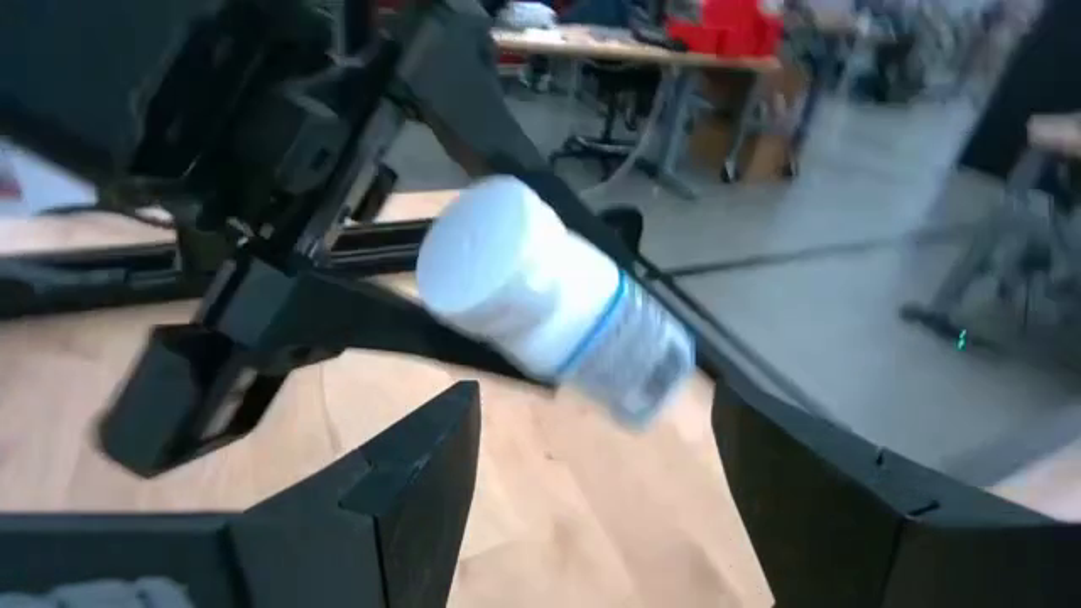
Q: narrower than 6 cm, the white-capped bottle? Reply YES or NO.
A: YES.
Q: How long would the white-capped bottle be if I held it up to a ruler? (in centimeters)
A: Roughly 8.2 cm.
